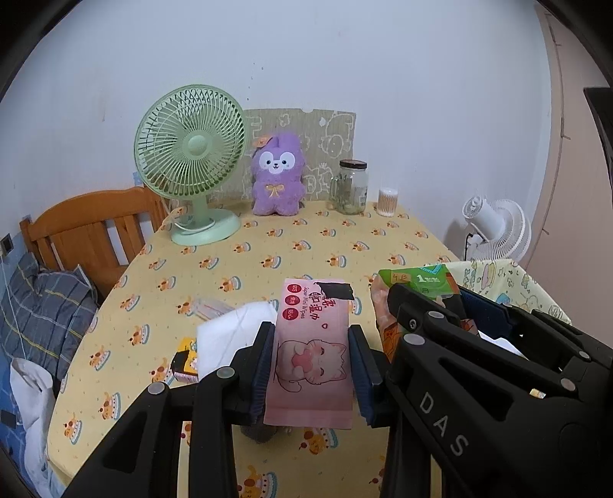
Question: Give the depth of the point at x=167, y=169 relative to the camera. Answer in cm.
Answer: 32.2 centimeters

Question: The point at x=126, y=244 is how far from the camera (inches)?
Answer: 25.3 inches

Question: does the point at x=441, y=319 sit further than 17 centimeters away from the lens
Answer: No

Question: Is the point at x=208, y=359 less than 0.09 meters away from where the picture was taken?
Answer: No

